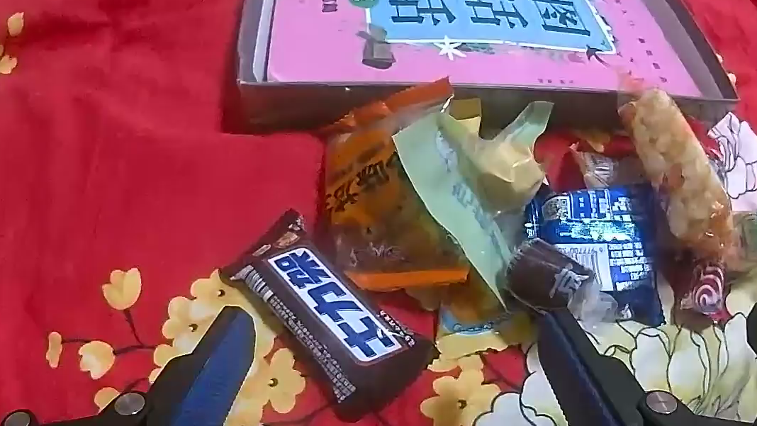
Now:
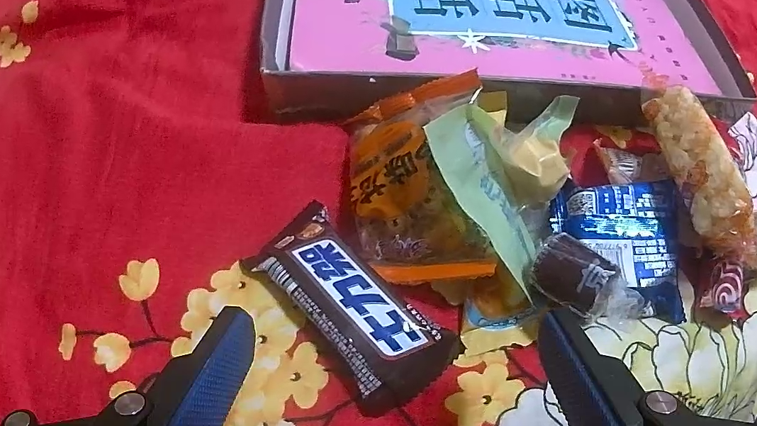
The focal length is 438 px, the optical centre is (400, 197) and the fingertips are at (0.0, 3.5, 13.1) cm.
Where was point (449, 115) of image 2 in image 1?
[420, 123]
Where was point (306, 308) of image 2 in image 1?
[282, 315]
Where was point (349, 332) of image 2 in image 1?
[323, 338]
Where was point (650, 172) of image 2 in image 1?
[627, 175]
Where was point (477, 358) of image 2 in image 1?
[452, 363]
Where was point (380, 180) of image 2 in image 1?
[354, 189]
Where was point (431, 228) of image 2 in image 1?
[404, 236]
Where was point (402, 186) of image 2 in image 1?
[374, 194]
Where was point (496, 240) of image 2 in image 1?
[468, 247]
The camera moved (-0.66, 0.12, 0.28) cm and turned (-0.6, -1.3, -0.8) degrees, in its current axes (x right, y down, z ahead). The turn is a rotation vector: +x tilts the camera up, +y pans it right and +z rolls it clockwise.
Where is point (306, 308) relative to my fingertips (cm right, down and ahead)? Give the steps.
In image 1: (282, 315)
Lens distortion: too large to triangulate
Estimated depth ≈ 15.1 cm
Right of the camera ≈ -3.4 cm
Down from the camera ≈ 4.0 cm
From the fingertips = (right, down, depth) - fingertips = (-3.4, 4.0, 15.1) - (0.0, 3.5, 13.1) = (-3.4, 0.5, 2.0) cm
Would closing now pinch that exact spot? no
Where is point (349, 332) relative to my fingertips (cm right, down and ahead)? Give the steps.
In image 1: (323, 338)
Lens distortion: too large to triangulate
Estimated depth ≈ 14.6 cm
Right of the camera ≈ -1.8 cm
Down from the camera ≈ 4.7 cm
From the fingertips = (right, down, depth) - fingertips = (-1.8, 4.7, 14.6) - (0.0, 3.5, 13.1) = (-1.8, 1.2, 1.5) cm
Would closing now pinch that exact spot? maybe
